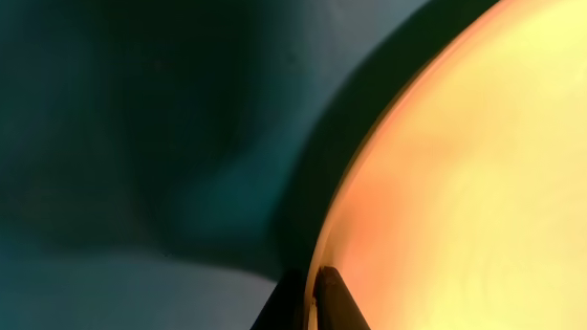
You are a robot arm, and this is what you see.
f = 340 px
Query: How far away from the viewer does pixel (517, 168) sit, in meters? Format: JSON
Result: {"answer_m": 0.091}
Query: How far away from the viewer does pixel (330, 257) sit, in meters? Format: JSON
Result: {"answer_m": 0.092}
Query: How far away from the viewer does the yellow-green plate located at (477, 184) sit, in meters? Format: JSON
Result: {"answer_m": 0.091}
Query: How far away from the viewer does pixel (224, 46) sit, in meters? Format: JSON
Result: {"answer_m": 0.076}
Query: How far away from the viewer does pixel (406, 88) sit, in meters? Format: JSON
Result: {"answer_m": 0.080}
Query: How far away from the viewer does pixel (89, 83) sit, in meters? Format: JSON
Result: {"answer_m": 0.075}
